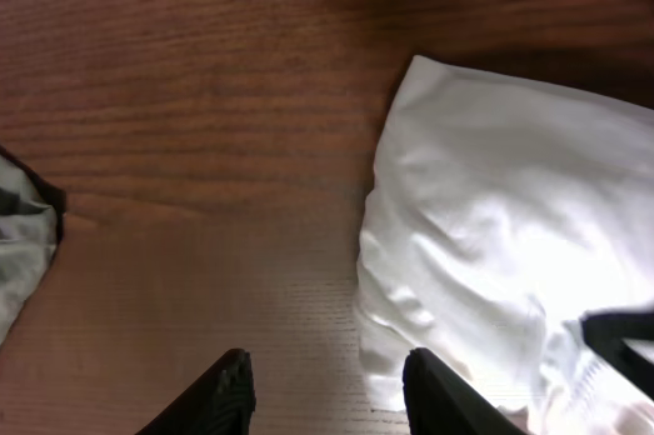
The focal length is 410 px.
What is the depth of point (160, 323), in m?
0.27
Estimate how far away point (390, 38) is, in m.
0.21
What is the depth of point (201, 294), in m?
0.26
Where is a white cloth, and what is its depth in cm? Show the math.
Pixel: (547, 211)
Edges: (509, 409), (577, 91)
Apparent size = √((577 − 509)² + (409 − 91)²) = 325 px
Physical size ≈ 13.9 cm
Depth = focal length × physical size ÷ apparent size = 410 × 13.9 ÷ 325 = 17.5 cm
